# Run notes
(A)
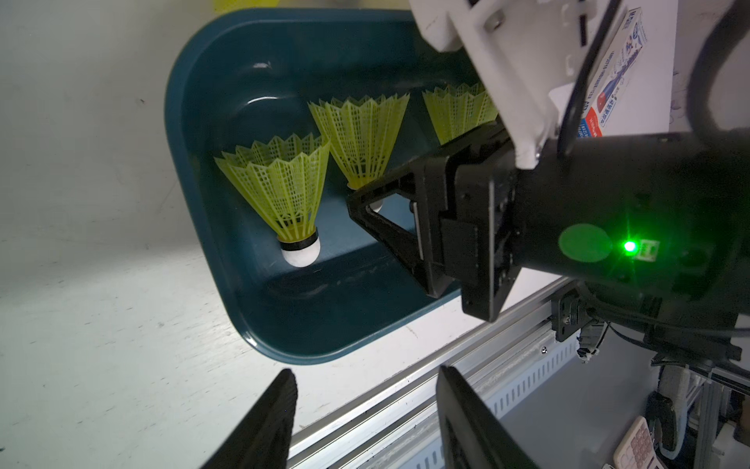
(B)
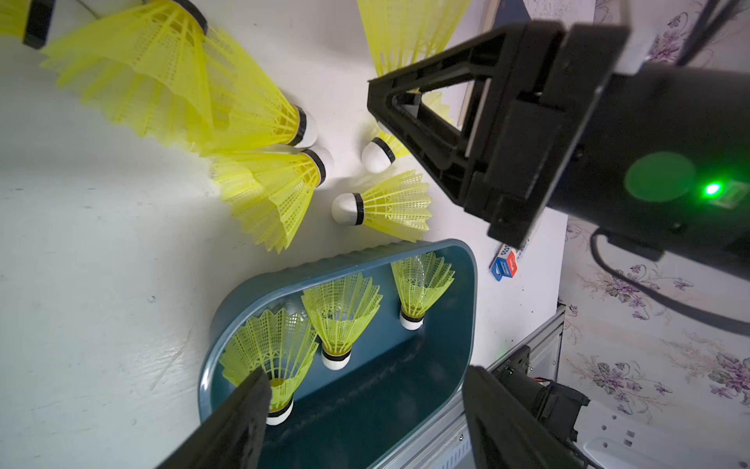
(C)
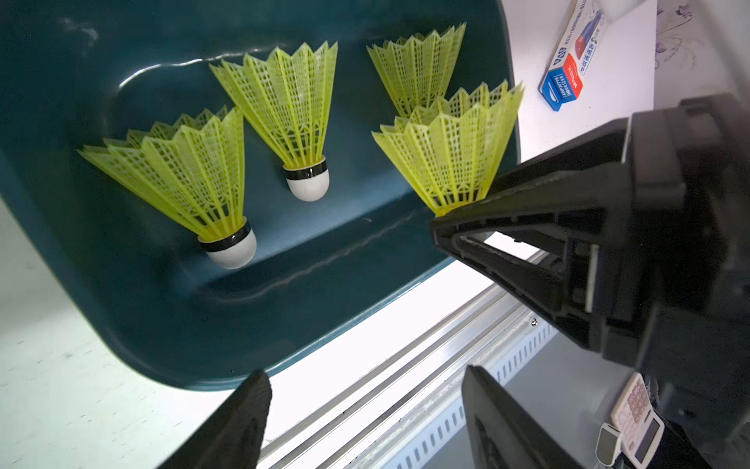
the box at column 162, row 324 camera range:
12.0 centimeters.
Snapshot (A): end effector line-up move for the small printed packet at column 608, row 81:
Right 30.2 centimeters, up 9.7 centimeters.
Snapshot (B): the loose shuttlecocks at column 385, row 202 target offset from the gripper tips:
Right 1.2 centimeters, up 0.8 centimeters, forward 14.6 centimeters.
